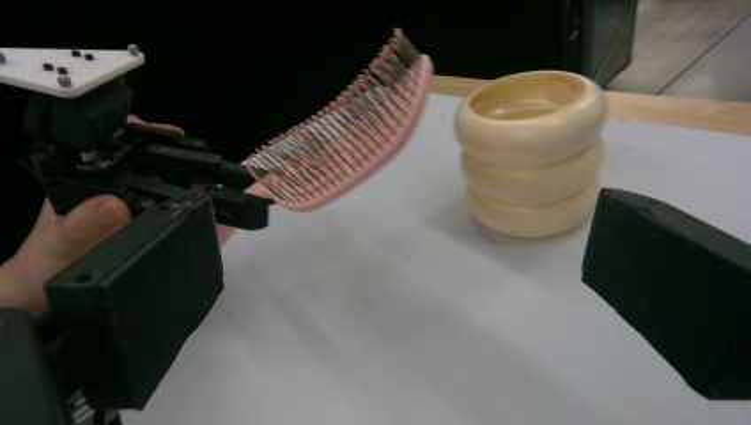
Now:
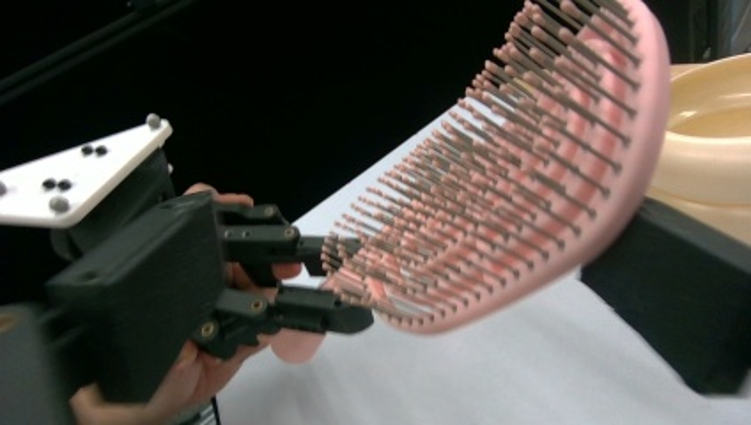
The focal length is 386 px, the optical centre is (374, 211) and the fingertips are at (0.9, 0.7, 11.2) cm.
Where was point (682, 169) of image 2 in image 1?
[486, 141]
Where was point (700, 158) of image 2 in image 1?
[496, 134]
